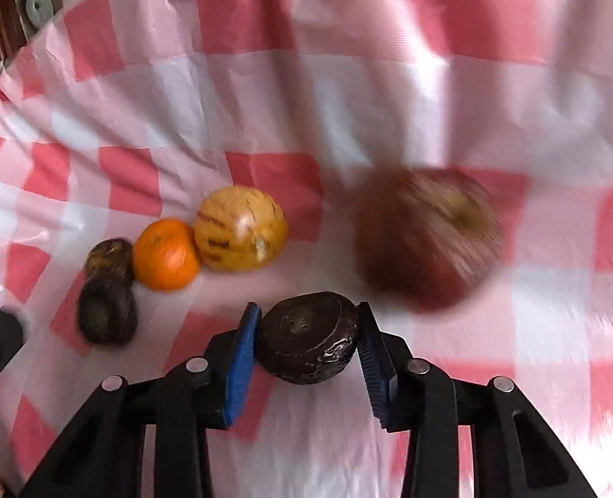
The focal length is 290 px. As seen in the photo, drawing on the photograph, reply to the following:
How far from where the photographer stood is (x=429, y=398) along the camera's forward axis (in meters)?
0.063

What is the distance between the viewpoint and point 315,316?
0.353 feet

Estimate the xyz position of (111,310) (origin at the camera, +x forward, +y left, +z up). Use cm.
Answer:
(12.2, 10.0, -3.2)

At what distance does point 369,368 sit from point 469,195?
7.4 centimetres

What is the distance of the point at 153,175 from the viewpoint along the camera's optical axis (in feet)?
0.575

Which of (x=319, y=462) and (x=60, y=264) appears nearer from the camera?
(x=319, y=462)

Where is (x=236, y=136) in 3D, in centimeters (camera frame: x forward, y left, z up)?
(14.2, 3.7, 5.9)

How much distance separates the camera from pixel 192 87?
12.2 cm

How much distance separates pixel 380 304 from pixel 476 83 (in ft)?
0.363

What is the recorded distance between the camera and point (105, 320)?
0.121 meters

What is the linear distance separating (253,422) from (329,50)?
153 mm

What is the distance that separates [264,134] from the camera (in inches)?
5.42

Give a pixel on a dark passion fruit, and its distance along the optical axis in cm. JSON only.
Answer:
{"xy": [308, 343], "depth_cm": 9.8}

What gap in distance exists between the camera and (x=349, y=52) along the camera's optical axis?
0.086 meters

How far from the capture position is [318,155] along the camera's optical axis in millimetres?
137

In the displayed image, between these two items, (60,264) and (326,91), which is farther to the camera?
(60,264)

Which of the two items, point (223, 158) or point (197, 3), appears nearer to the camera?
point (197, 3)

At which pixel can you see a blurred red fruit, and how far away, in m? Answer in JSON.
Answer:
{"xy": [428, 236], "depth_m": 0.094}

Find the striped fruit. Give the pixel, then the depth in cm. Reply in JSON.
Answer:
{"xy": [239, 227], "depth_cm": 12.6}

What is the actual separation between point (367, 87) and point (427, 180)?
43 mm
